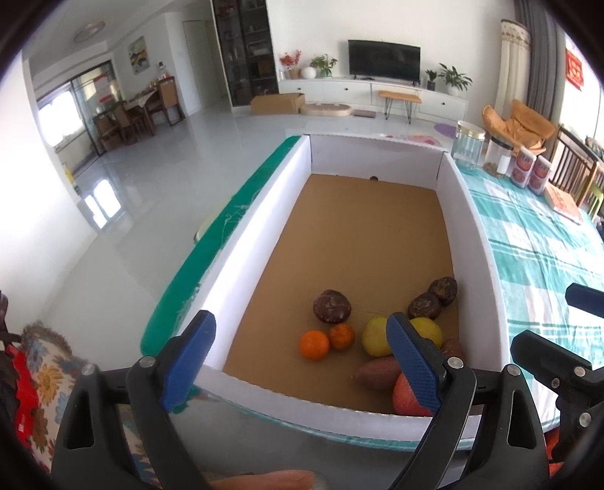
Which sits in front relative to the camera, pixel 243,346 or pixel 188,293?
Pixel 243,346

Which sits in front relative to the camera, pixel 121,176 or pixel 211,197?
Pixel 211,197

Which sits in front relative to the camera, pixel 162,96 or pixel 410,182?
Pixel 410,182

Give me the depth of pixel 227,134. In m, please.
2.30 m

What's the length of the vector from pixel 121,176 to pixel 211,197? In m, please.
1.70 m

